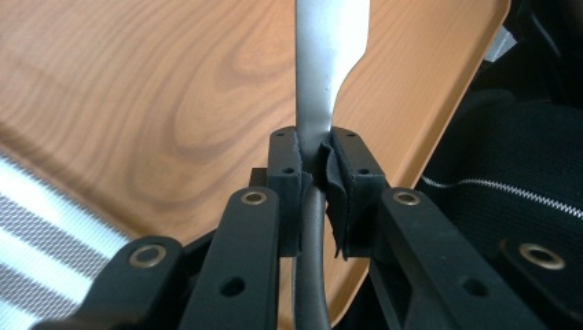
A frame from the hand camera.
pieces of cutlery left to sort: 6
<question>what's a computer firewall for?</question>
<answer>it filters network traffic to block unwanted connections.</answer>
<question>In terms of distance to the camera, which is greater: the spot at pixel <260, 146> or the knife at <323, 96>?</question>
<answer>the spot at pixel <260, 146></answer>
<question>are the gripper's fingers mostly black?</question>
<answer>yes, mostly black</answer>
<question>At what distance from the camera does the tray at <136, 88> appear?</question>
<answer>roughly 152 mm</answer>
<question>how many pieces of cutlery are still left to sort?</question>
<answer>6 pieces</answer>
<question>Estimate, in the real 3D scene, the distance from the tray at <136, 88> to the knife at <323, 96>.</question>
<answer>roughly 107 mm</answer>
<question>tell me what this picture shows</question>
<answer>a gripper is holding a silver table knife over a wood-patterned tray, with a striped grey and white surface off to the side.</answer>
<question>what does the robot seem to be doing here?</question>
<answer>picking up or moving a knife</answer>
